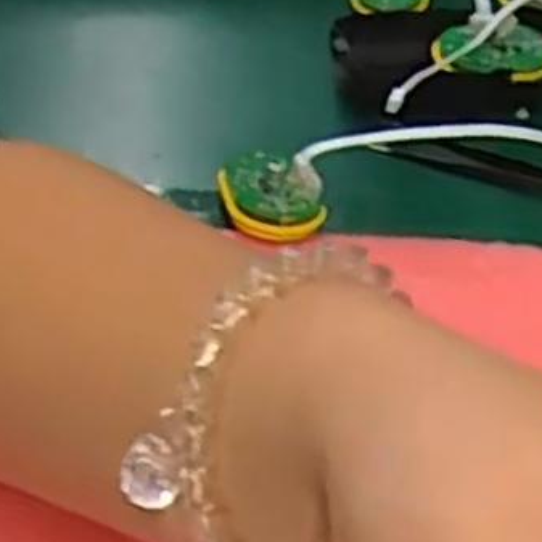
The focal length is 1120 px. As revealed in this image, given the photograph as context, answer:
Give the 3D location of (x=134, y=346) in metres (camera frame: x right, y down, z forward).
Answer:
(-0.034, 0.018, 0.283)

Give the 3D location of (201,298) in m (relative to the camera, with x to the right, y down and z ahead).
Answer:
(-0.016, 0.006, 0.267)

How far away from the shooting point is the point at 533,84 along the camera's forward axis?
48.8 cm

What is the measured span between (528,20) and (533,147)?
0.088 m

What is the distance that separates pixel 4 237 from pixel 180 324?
5.6 cm

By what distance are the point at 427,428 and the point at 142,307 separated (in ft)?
0.422

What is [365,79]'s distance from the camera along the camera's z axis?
488 millimetres

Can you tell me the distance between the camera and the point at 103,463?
0.298 metres

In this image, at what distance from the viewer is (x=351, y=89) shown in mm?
500

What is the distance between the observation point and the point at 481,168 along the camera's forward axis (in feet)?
1.513

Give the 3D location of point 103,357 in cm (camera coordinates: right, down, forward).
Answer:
(-4.2, 2.2, 28.8)

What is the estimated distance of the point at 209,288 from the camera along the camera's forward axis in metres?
0.266

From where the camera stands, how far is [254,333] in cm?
20.4

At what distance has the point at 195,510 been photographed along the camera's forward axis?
20.5 centimetres

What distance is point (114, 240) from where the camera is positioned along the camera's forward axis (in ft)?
0.911
